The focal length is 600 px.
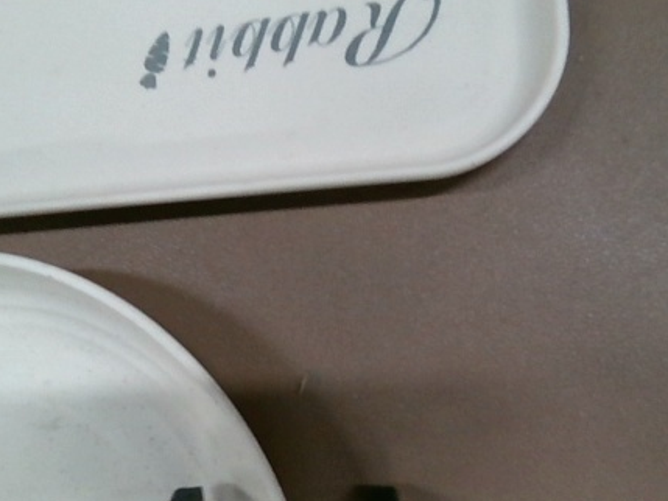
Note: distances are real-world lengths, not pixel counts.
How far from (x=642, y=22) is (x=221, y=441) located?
14.8cm

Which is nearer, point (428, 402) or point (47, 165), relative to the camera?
point (428, 402)

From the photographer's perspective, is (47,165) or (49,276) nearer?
(49,276)

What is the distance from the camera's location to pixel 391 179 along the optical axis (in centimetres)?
15.4

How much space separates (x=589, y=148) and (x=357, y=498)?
0.107m

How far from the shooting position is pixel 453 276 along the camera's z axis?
0.512 feet

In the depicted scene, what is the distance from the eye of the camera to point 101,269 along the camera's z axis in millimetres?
172

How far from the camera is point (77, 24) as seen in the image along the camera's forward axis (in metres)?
0.178

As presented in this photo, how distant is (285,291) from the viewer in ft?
0.535

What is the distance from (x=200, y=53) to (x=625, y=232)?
0.122 metres

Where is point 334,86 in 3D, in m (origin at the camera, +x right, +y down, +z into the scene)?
(0.000, -0.043, 0.162)

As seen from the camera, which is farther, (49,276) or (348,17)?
(348,17)

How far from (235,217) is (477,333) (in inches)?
2.82

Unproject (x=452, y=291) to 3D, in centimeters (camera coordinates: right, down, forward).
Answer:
(3.0, 1.1, 15.6)

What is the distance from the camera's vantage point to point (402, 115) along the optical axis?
158 mm

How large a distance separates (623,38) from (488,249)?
0.206 ft

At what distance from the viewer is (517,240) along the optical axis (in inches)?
6.08

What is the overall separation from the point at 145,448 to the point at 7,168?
9.2cm

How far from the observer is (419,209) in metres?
0.159

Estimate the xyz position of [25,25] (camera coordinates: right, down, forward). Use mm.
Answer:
(-91, -67, 182)

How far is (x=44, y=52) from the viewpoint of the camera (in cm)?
17.9
